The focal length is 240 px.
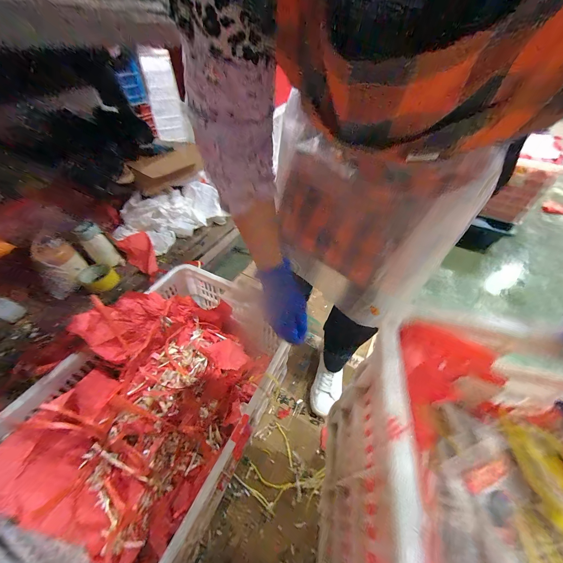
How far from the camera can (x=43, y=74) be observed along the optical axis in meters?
0.524

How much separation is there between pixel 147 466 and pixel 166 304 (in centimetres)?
36.2

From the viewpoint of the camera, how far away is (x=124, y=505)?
501 millimetres

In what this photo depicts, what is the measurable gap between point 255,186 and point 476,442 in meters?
0.468

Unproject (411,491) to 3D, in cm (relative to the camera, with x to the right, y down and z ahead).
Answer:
(9.2, 14.8, 16.9)

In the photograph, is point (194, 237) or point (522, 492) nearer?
point (522, 492)

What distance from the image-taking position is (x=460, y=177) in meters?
0.361

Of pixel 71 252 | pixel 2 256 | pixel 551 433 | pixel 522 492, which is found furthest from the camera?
pixel 71 252

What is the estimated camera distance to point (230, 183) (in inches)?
12.51

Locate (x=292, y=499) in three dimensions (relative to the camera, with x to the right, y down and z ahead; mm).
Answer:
(28, 562, 621)

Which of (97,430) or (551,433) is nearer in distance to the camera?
(551,433)

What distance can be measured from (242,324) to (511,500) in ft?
2.198

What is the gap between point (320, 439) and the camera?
28.24 inches

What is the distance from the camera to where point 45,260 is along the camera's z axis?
635 mm

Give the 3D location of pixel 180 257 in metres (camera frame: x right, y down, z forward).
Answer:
(-0.365, -0.088, 0.872)

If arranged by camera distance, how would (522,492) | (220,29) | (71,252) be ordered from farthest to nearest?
(71,252), (522,492), (220,29)

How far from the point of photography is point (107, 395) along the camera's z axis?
558 millimetres

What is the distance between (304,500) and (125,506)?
413mm

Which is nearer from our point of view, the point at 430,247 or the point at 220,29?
the point at 220,29

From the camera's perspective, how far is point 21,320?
629mm

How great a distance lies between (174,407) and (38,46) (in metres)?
0.856

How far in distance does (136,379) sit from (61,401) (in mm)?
138

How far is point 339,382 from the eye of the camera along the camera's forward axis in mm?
797
